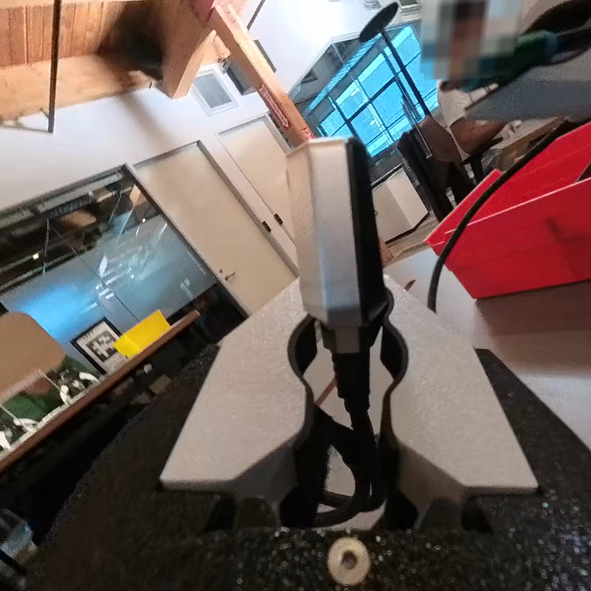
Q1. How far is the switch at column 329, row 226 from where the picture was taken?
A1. 7 cm

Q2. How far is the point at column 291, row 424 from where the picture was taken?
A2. 7 cm

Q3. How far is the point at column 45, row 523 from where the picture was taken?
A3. 164 cm

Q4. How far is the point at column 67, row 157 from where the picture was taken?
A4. 382 cm

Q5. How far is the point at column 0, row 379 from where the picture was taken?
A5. 136 cm

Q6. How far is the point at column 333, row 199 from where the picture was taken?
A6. 7 cm

